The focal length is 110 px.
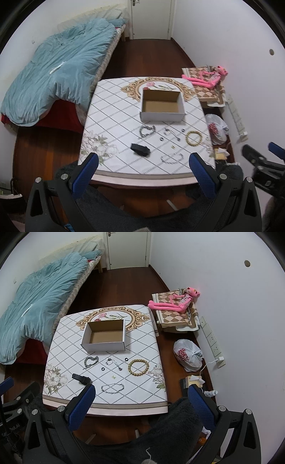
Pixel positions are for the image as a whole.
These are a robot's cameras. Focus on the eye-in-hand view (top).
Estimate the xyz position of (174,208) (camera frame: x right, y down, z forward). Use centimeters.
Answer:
(18.9, 52.9, 49.5)

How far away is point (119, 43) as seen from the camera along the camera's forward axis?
1859mm

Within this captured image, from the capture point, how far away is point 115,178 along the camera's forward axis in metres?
0.352

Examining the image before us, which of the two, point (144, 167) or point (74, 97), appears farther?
point (74, 97)

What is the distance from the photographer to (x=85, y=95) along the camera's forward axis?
479 mm

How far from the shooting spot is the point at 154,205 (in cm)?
62.5

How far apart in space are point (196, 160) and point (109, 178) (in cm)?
35.7

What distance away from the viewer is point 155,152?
40.5cm

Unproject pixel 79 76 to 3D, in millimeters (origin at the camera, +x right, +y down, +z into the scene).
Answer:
(-321, -224, 446)

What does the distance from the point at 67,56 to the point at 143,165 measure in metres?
0.973

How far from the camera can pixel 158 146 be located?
0.416 m

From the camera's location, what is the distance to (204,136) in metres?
0.432

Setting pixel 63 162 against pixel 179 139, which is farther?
pixel 63 162

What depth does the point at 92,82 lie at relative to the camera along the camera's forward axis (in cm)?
57.0

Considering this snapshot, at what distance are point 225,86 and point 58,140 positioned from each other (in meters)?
1.725

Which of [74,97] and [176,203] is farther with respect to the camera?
[176,203]

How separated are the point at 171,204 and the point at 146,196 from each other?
0.202 m

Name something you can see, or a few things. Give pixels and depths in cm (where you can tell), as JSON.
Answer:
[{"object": "open empty cardboard box", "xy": [162, 106], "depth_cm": 50.3}, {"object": "blue duvet", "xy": [58, 71], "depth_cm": 39.9}, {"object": "wooden bead bracelet", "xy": [194, 138]}, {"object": "patterned table", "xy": [110, 125], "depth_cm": 45.7}, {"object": "thin silver chain", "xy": [171, 158]}, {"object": "thick silver chain", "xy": [146, 130]}]
